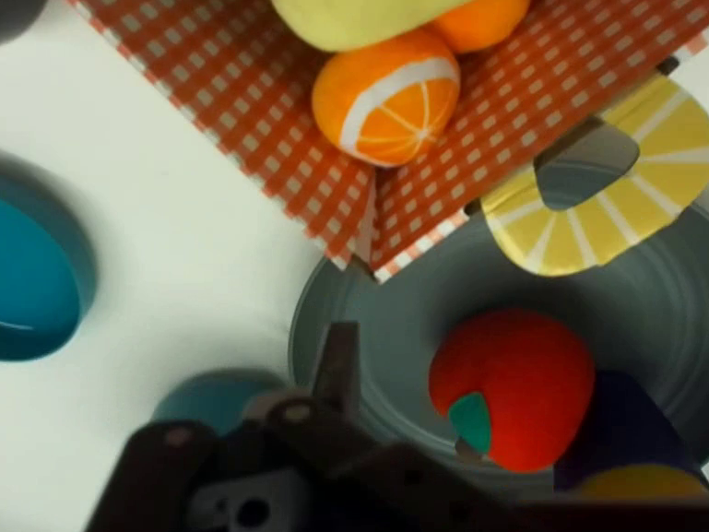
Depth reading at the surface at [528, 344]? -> 320 millimetres
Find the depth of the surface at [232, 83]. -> 241 millimetres
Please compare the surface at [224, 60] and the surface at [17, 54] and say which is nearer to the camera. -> the surface at [224, 60]
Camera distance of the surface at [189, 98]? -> 225 millimetres
